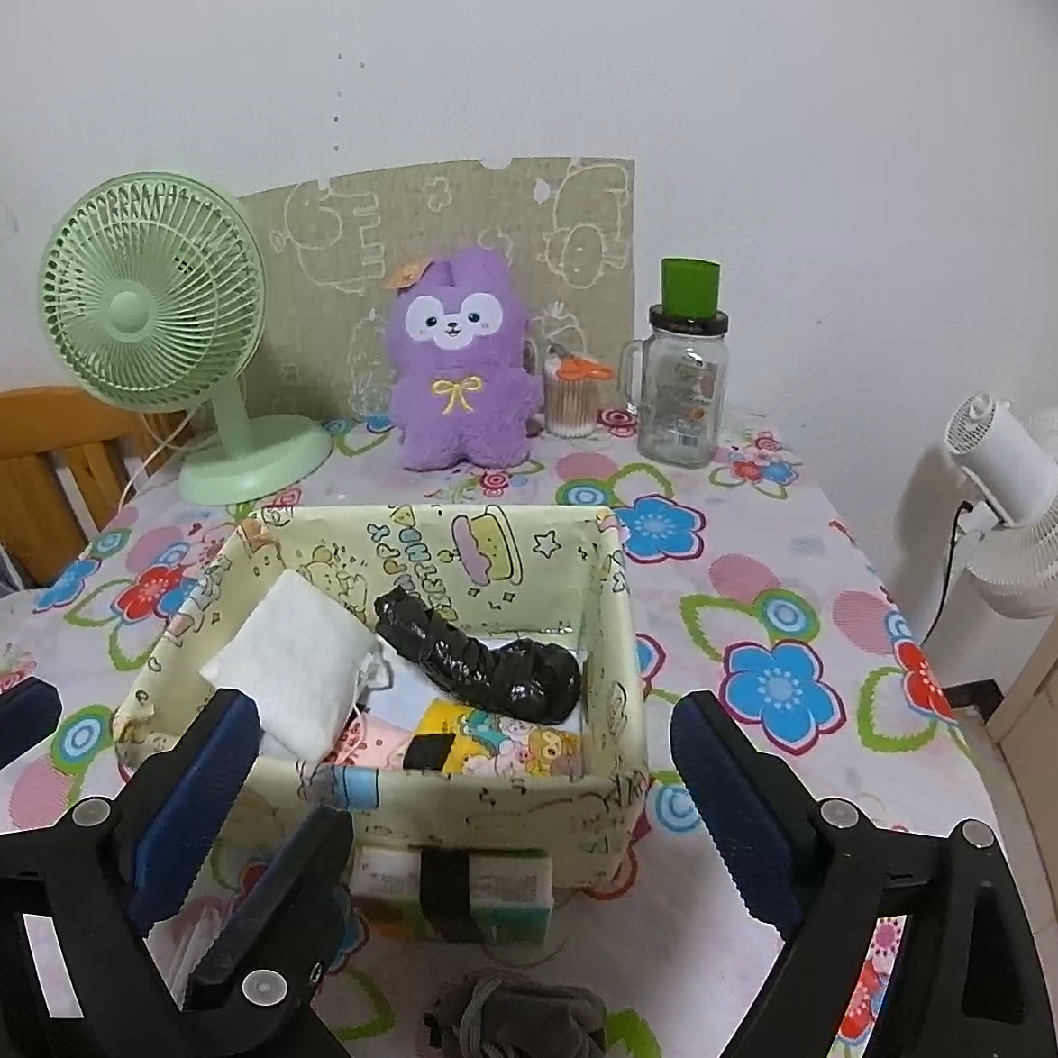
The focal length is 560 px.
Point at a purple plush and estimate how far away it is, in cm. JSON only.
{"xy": [460, 369], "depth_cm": 47.5}
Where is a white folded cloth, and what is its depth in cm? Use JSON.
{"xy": [297, 667], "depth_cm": 25.2}
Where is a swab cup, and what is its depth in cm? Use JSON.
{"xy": [572, 401], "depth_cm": 52.3}
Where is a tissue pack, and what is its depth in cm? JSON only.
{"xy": [478, 888], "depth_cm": 16.7}
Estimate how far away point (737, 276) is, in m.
0.498
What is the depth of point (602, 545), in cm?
25.2
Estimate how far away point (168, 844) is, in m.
0.068
